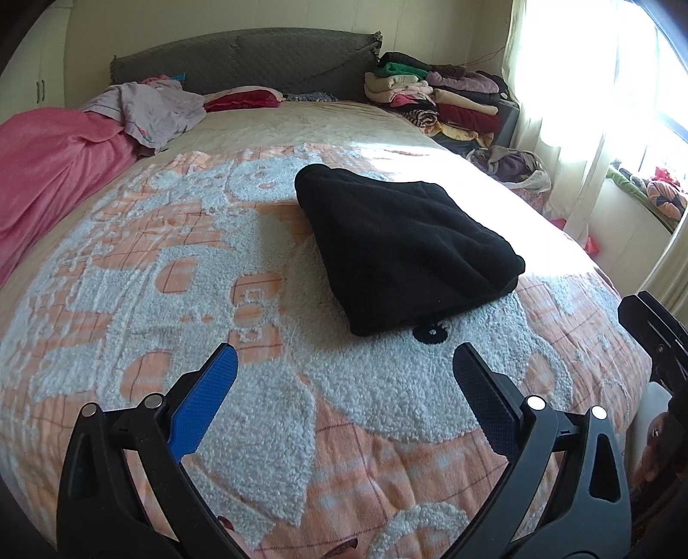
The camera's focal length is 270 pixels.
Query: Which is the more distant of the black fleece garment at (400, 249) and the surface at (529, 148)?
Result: the surface at (529, 148)
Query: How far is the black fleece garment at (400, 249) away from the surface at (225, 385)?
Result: about 16.1 centimetres
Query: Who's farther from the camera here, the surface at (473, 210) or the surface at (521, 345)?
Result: the surface at (473, 210)
